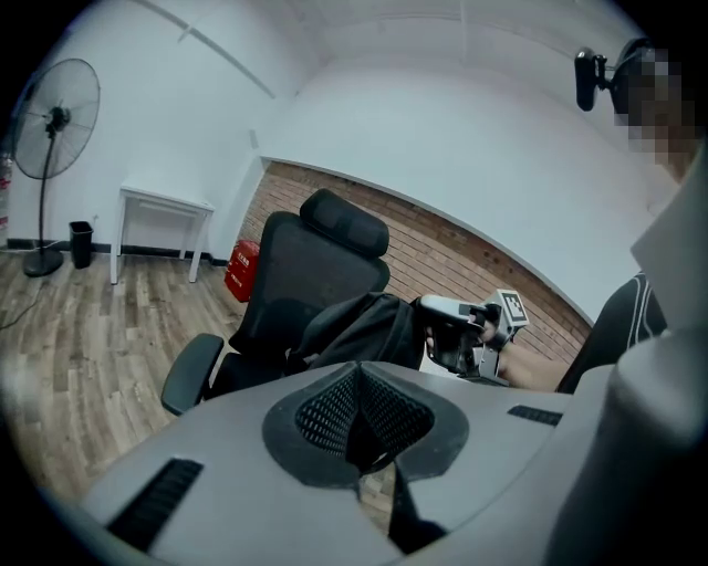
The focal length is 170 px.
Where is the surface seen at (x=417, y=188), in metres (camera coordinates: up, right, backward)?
(0.572, 0.389, -0.911)

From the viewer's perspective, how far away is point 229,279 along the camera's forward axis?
147.0 centimetres

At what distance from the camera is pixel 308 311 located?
602 millimetres

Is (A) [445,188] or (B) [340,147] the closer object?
(A) [445,188]

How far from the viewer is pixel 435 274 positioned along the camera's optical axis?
98.2 centimetres

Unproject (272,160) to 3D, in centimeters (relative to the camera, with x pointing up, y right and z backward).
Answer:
(137.7, -92.8, -154.6)

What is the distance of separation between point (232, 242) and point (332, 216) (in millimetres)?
1835

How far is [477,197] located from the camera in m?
0.779

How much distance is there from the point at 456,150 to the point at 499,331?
118.3cm

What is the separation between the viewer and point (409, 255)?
1.042 metres

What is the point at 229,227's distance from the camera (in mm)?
1636

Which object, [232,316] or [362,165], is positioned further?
[232,316]

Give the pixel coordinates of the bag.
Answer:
(360,326)

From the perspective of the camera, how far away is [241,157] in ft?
4.445

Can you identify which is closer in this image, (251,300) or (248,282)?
(251,300)

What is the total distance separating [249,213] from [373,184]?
1.508 m

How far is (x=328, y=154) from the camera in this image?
115.0 centimetres

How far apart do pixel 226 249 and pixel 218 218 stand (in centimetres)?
38.5
